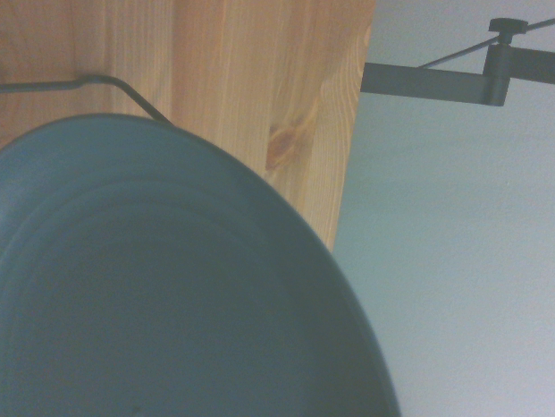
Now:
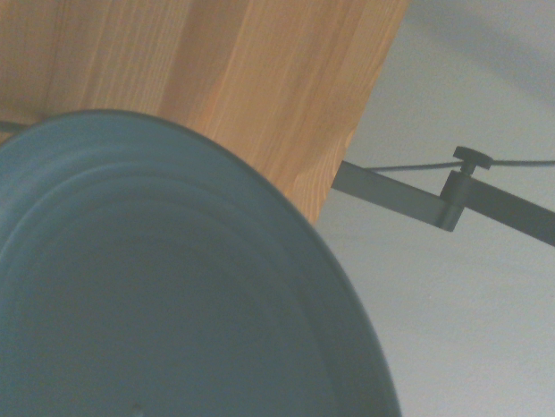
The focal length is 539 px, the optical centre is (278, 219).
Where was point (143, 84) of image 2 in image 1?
[152, 27]
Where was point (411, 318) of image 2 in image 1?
[496, 211]
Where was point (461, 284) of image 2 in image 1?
[540, 164]
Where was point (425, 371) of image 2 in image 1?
[521, 261]
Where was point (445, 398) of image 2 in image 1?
[547, 283]
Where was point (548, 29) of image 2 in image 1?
out of view
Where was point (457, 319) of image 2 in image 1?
[543, 202]
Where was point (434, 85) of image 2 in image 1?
out of view
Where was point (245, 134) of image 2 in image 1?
[258, 53]
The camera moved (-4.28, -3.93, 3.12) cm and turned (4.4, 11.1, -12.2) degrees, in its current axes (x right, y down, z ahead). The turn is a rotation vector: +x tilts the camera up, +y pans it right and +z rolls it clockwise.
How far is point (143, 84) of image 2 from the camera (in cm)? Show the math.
Same point in image 1: (152, 27)
Lens distortion: small
Without the rotation = (152, 27) rotated by (-4.4, -11.1, 12.2) degrees = (83, 29)
Parallax in x = 83 - 143 = -60 px
Pixels from centre = 83 - 278 = -195 px
Depth = (focal length * move right - pixels from centre * move ahead) / parallax = (539 * (-4.28) - (-195) * 3.12) / (-60) = (-2306.92 - (-608.4)) / (-60) = -1698.52 / (-60) = 28.3 cm
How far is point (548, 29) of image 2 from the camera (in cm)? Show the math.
Same point in image 1: out of view, so can't triangulate
Depth by eye: about 60.5 cm
